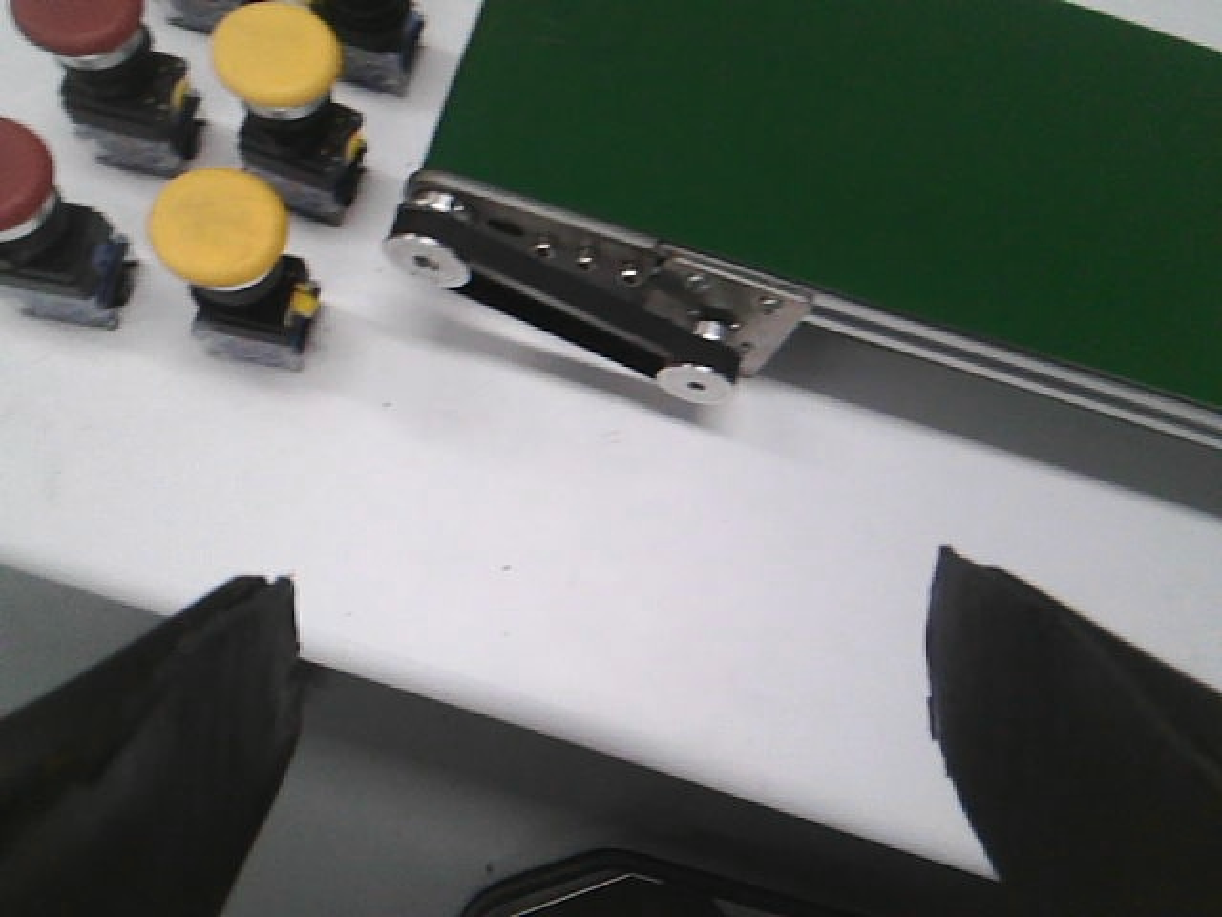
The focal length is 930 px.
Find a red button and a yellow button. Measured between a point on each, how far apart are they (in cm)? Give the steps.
Red button: pixel (27, 170), depth ≈ 26.6 cm
Yellow button: pixel (218, 220), depth ≈ 26.9 cm
Gap across the image ≈ 5.4 cm
Depth gap = 26.9 − 26.6 = 0.3 cm
Distance = √(gap across the image² + depth gap²) = √(5.4² + 0.3²) = 5.4 cm
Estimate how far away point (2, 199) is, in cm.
26.1
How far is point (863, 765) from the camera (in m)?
0.317
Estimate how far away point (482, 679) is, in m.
0.310
